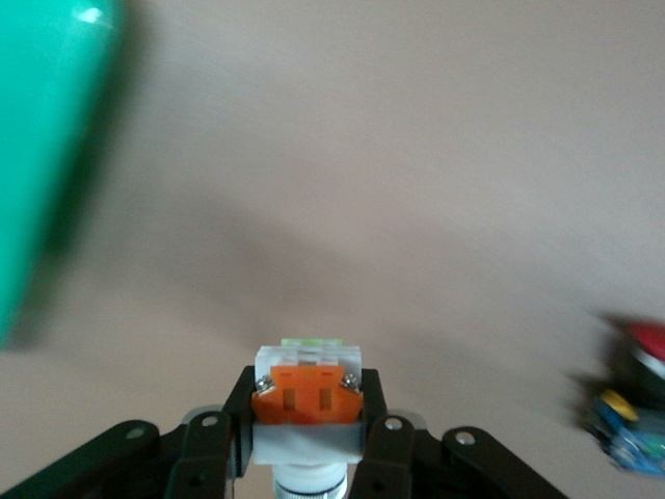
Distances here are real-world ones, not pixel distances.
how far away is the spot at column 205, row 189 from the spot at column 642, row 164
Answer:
Approximately 9.5 inches
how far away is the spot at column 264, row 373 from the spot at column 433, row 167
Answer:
Approximately 5.7 inches
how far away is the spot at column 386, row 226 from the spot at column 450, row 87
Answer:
Approximately 3.2 inches
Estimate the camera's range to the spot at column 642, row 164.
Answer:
Approximately 8.3 inches
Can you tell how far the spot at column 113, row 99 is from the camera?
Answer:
Approximately 9.1 inches
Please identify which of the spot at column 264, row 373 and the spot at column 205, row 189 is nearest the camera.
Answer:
The spot at column 264, row 373
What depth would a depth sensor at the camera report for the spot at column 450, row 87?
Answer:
Approximately 8.3 inches
